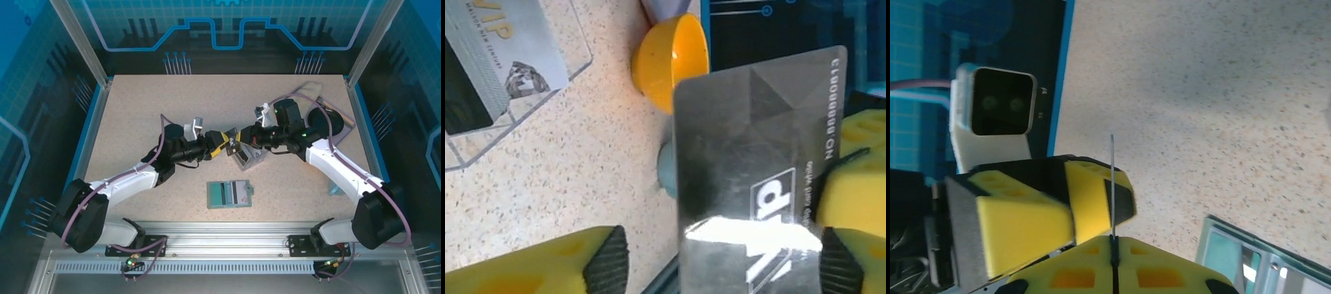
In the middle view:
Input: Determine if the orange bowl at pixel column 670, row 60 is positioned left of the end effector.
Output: Yes
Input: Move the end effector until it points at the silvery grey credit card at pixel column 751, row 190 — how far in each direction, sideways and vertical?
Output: Right 0.6 centimetres; up 0.6 centimetres
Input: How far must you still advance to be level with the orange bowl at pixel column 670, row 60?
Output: 31.5 centimetres
